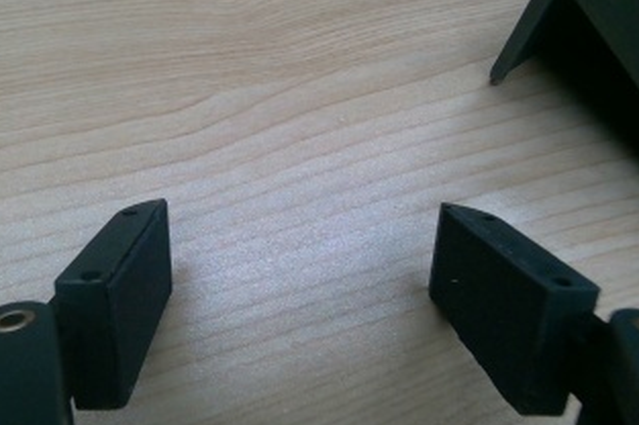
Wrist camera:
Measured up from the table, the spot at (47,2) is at 0.0 cm.
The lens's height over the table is 10.7 cm.
